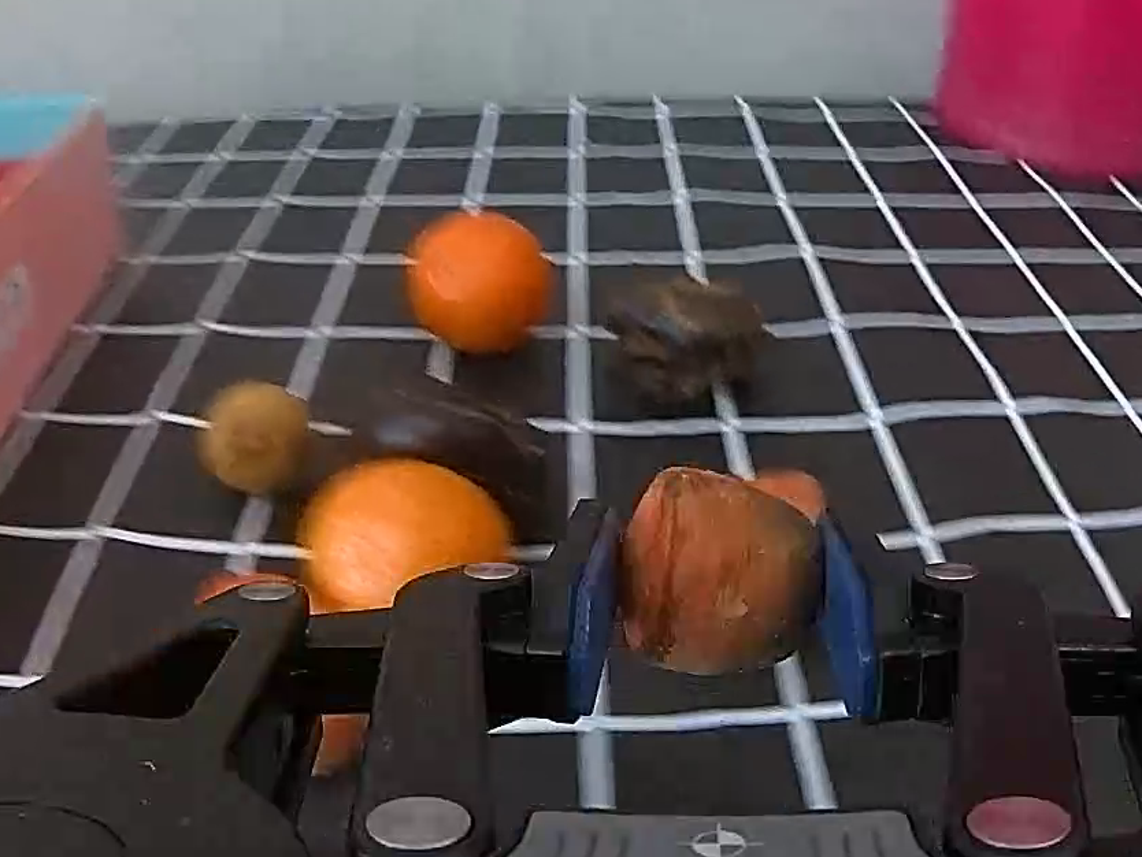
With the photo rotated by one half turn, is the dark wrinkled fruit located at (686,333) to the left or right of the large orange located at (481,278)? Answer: left
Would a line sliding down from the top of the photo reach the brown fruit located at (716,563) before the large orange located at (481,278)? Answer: no
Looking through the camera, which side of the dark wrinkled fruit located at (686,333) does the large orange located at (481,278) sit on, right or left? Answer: left
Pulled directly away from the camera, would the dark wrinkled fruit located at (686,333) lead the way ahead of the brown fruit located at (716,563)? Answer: yes
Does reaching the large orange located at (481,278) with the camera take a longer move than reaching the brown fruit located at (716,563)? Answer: yes
